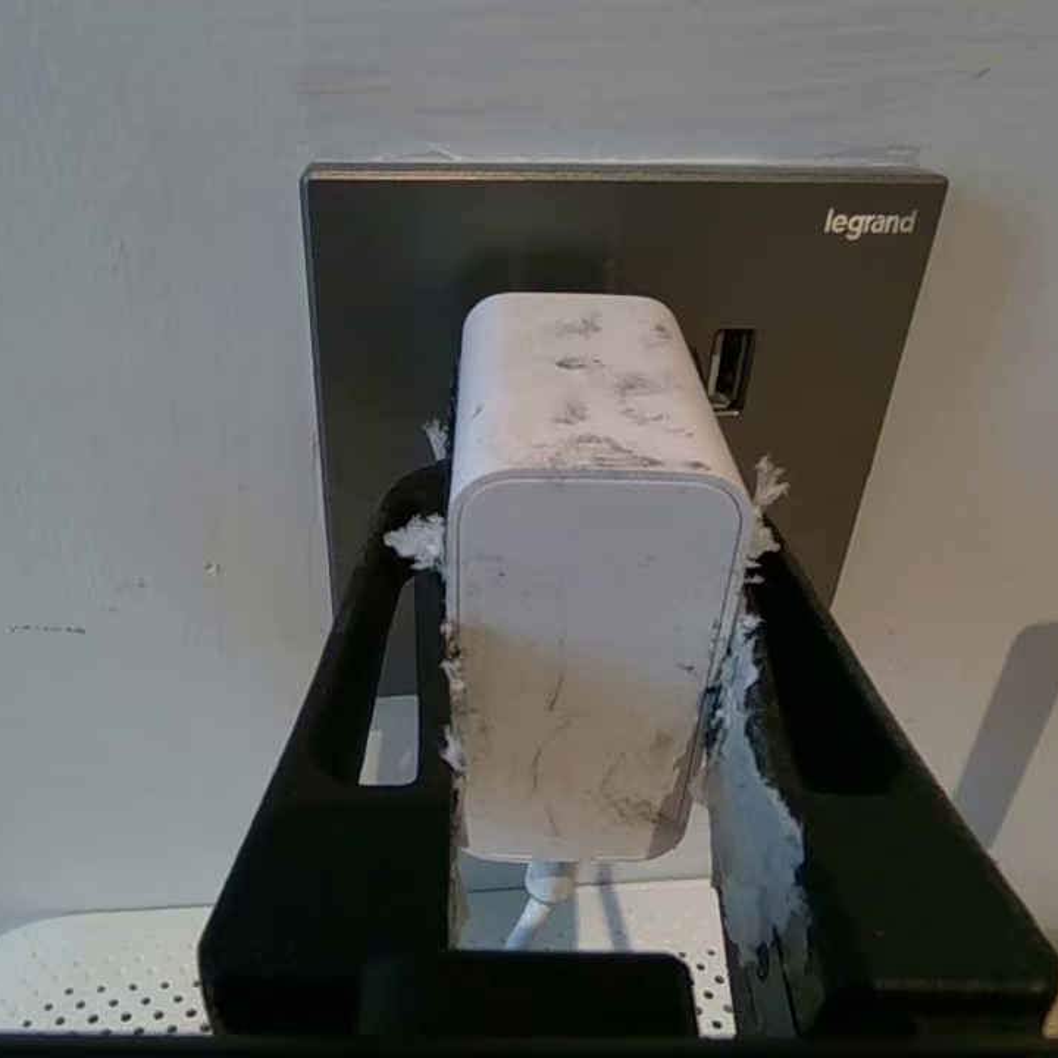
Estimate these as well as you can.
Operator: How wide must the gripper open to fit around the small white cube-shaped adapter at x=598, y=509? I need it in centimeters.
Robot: 2.9 cm, roughly.
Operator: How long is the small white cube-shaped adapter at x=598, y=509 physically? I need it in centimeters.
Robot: My estimate is 6.8 cm.
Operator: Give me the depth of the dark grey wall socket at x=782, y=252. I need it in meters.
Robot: Roughly 0.123 m from the viewpoint.
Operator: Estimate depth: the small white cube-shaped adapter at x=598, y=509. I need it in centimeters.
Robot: Looks like 9.0 cm.
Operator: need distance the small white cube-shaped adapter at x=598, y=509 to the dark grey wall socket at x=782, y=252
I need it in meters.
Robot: I'd say 0.055 m.
